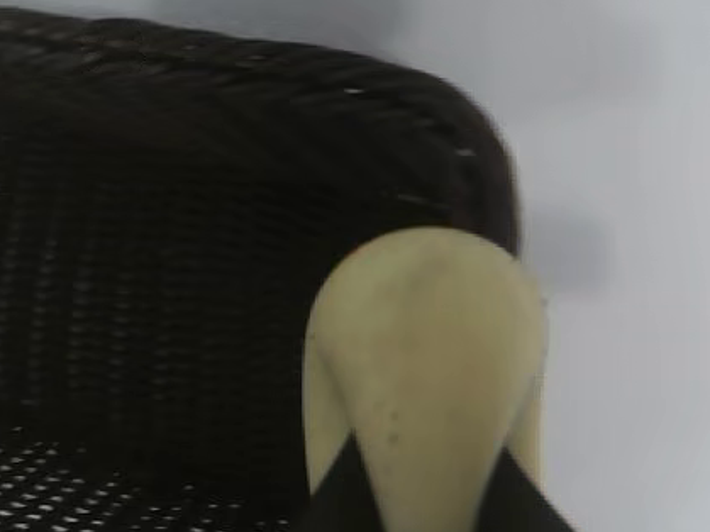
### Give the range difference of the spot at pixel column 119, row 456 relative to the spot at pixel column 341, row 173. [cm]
5.3 cm

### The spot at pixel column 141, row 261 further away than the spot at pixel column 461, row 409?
yes

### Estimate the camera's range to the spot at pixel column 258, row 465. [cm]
31.8 cm

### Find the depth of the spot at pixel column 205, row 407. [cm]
32.7 cm

